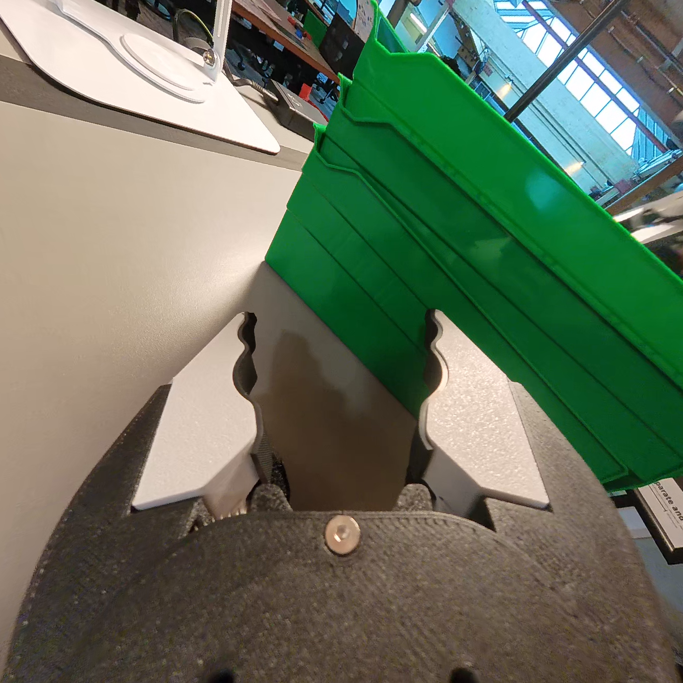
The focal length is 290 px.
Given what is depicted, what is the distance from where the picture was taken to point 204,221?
213 mm

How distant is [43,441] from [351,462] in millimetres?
141

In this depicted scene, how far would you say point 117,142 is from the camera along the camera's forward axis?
0.201 metres

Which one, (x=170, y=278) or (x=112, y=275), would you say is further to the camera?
(x=170, y=278)

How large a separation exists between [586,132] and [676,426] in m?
7.225

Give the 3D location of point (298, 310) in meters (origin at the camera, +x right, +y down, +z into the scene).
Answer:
(-0.033, -0.024, 0.224)

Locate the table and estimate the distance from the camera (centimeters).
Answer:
(129, 240), 16.6 centimeters

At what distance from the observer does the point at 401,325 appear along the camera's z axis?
19.3 centimetres

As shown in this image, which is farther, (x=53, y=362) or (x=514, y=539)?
(x=53, y=362)

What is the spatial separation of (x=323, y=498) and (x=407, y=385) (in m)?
0.102

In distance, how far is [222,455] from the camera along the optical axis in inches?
2.67

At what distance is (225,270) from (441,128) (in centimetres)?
15.2

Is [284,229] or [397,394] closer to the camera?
[284,229]

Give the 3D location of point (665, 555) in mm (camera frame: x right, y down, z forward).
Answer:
(641, 423, 567)

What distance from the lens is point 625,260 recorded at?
0.418 feet

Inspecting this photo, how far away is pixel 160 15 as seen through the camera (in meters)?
2.410

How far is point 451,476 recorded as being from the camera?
0.214 feet

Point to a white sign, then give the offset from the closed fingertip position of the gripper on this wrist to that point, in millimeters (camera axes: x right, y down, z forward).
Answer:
(665, 510), offset (678, 370, 448)

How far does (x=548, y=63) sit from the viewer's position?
459.5 centimetres
